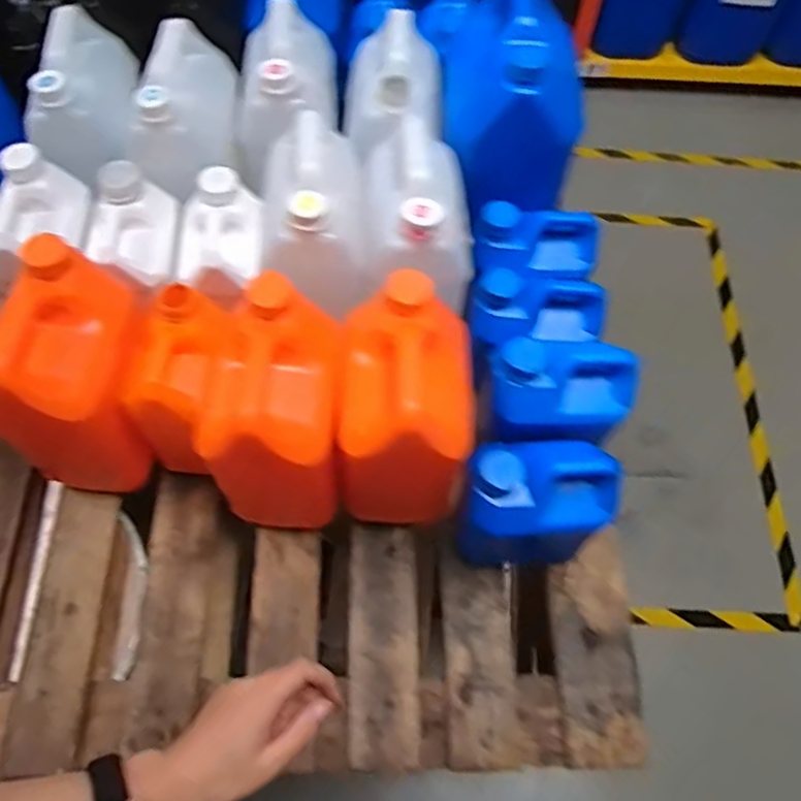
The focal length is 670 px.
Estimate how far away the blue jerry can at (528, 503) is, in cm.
77.7
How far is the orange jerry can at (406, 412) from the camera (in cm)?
76.3
